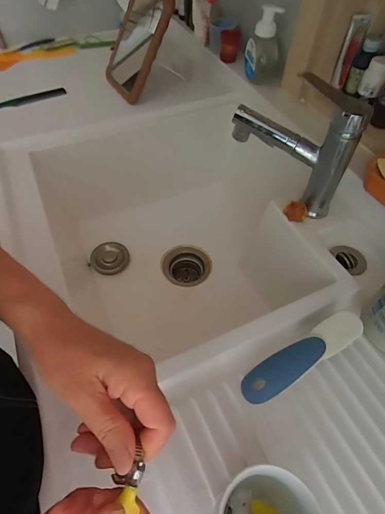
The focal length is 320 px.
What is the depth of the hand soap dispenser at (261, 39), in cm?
66.8
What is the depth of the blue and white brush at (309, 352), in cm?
38.2
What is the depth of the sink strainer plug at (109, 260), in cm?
71.3
